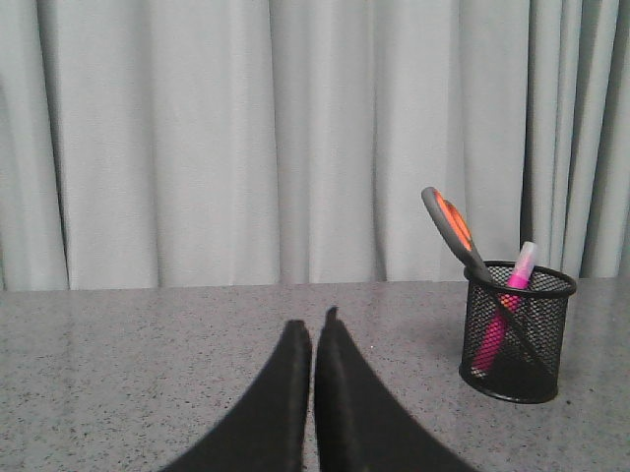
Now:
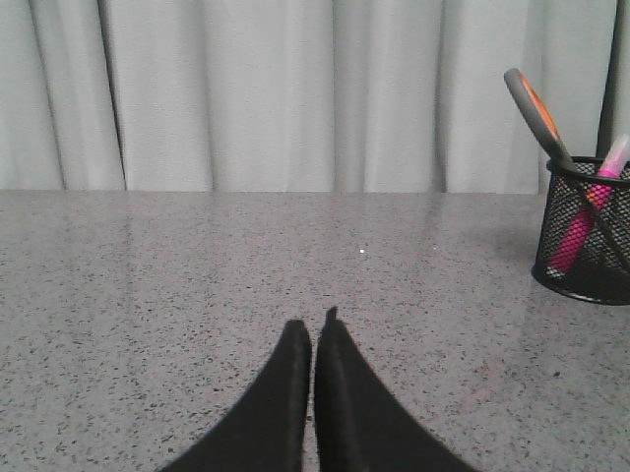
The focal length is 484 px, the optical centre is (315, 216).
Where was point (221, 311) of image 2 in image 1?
[159, 431]
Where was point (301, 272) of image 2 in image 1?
[242, 381]
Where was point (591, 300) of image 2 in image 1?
[510, 399]
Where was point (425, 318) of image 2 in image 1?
hidden
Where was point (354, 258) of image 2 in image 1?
hidden
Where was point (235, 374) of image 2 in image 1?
out of view
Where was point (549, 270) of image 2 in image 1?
[473, 371]
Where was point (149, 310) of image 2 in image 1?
[84, 434]
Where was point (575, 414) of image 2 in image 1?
out of view
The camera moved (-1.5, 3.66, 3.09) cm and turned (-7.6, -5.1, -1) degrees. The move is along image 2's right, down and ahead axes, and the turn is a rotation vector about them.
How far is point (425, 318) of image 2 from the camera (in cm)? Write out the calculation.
Same point in image 1: hidden, so can't triangulate
Estimated depth ≈ 34.0 cm
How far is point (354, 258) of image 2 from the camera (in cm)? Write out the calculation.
Same point in image 1: hidden, so can't triangulate
Estimated depth ≈ 43.7 cm
